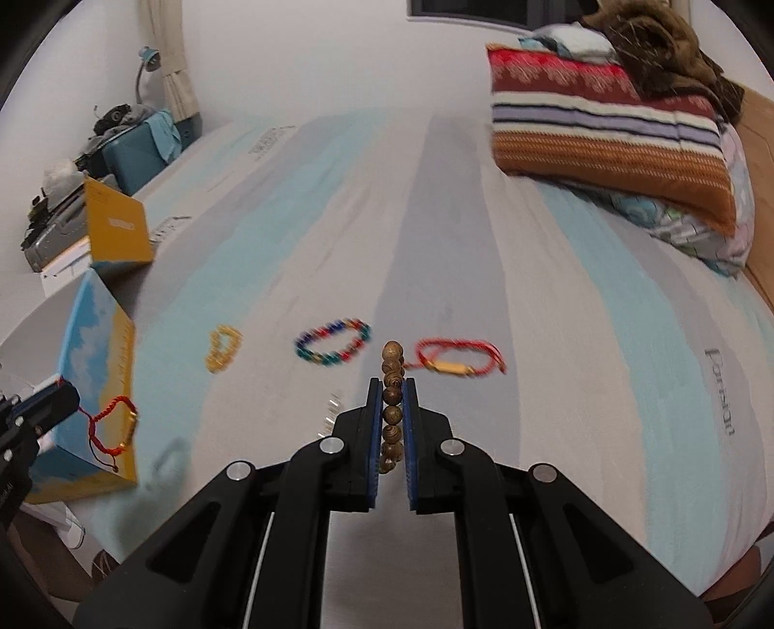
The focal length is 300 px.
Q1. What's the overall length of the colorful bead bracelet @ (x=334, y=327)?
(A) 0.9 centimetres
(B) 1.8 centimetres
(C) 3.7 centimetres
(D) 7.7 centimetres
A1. D

